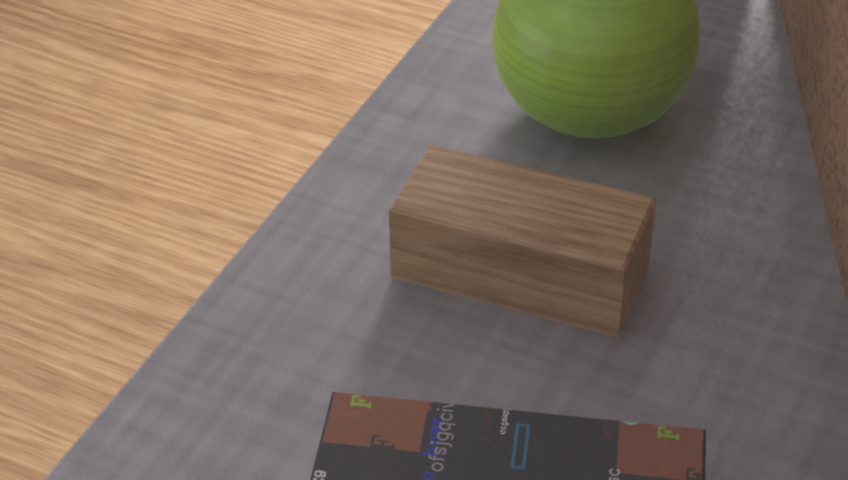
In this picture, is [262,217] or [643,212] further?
[262,217]

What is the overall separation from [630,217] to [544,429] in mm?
85

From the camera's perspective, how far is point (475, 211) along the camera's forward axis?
1.385 ft

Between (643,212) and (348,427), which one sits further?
(643,212)

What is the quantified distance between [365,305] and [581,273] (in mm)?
62

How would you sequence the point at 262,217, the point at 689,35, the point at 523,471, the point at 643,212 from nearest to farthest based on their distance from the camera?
the point at 523,471
the point at 643,212
the point at 689,35
the point at 262,217

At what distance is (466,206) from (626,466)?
10.2 cm

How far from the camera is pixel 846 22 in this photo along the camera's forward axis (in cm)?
43.9

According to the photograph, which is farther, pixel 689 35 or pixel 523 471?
pixel 689 35

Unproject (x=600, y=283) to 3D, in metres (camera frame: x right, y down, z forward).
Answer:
(0.046, 0.011, 0.412)

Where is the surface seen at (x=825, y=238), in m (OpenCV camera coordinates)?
(0.114, 0.000, 0.452)

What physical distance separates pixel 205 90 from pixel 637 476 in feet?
4.662

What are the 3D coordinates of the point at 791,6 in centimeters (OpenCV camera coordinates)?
(12.0, -7.6, 51.8)

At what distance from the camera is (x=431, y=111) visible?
49.8cm

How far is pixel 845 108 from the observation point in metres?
0.438

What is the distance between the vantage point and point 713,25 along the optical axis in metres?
0.531

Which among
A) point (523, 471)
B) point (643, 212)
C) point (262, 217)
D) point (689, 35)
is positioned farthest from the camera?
point (262, 217)

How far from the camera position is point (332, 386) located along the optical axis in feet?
1.349

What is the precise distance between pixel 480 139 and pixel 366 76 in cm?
126.2

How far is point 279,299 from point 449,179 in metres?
0.057

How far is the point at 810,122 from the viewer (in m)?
0.484

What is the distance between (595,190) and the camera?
42.8 cm

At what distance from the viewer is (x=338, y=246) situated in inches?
17.77
